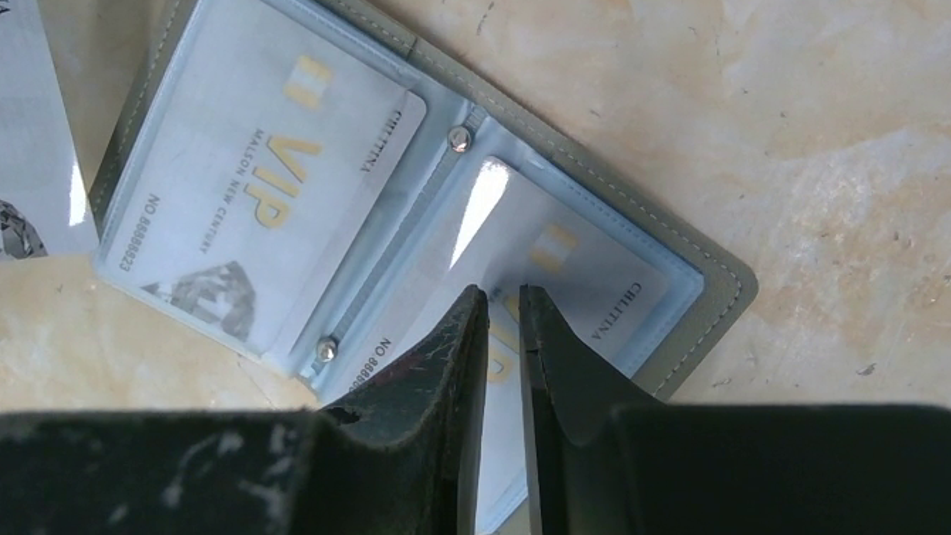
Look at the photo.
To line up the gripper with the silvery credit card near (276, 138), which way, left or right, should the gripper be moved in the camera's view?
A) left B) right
A
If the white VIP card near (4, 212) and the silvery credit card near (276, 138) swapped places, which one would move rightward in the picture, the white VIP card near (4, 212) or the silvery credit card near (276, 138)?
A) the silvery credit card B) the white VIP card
B
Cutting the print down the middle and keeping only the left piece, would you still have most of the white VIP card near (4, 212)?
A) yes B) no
A
